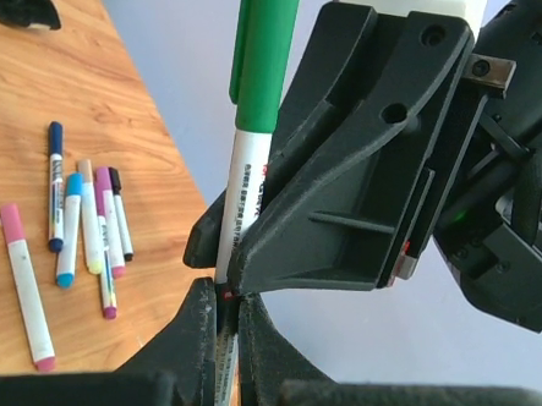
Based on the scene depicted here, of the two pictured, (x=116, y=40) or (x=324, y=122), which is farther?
(x=116, y=40)

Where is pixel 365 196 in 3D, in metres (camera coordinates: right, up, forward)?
(0.033, 0.002, 0.175)

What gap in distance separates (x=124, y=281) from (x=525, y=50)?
1.119 ft

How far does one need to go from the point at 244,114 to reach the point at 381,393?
0.319 feet

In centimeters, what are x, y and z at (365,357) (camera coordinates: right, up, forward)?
(14.0, -23.2, 71.2)

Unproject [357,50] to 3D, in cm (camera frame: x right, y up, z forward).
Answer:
(3.1, 5.5, 18.1)

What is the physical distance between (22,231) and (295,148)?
250mm

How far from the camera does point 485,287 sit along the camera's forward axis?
0.258 metres

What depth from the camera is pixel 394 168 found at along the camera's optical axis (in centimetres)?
17.3

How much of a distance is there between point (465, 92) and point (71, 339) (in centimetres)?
29.2

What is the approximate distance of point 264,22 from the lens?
0.113 m

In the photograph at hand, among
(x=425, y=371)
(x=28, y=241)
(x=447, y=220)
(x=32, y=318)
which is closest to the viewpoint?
(x=447, y=220)

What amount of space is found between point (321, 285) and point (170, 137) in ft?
1.881

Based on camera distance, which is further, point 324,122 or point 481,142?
point 481,142

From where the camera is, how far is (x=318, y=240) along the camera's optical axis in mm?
161

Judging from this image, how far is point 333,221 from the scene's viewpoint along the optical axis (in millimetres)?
162

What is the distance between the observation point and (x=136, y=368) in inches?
3.16

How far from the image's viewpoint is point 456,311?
676mm

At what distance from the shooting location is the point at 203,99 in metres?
0.752

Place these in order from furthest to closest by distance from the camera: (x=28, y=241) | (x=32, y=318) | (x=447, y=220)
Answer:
(x=28, y=241), (x=32, y=318), (x=447, y=220)

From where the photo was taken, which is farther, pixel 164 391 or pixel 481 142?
pixel 481 142

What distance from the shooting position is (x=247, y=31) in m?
0.116

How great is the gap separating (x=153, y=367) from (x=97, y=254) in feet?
1.088
